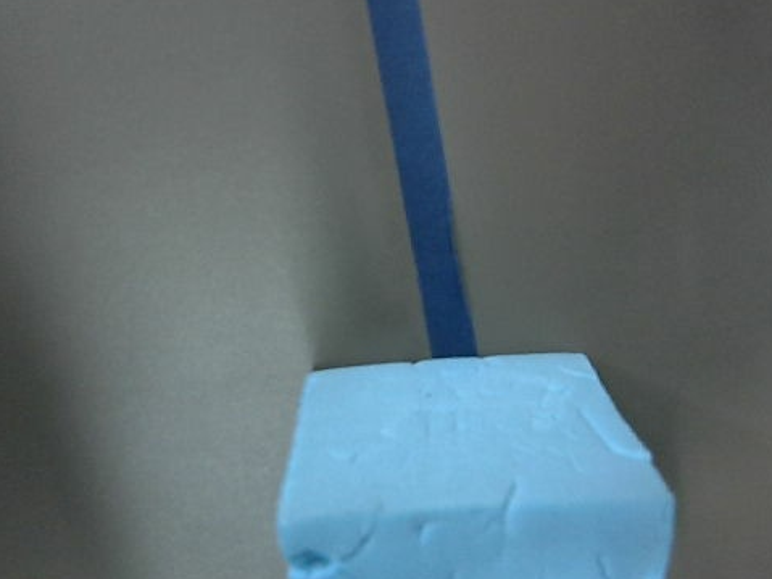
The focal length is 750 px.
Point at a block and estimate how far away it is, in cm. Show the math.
Position in the image: (476, 515)
Endpoints: (278, 527), (671, 527)
Size in the image = 671 − 278 = 393 px
Actual size ≈ 5.6 cm
Depth = focal length × actual size / size in the image = 750 × 5.6 / 393 = 10.7 cm
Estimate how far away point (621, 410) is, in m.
0.17
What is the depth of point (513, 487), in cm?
10.9
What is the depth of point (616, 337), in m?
0.17
